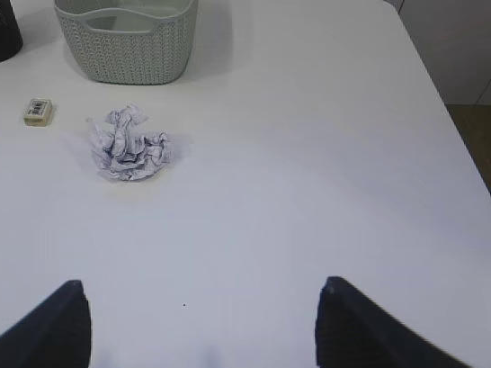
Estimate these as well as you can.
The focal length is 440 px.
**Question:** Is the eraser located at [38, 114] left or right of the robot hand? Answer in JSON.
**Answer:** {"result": "left"}

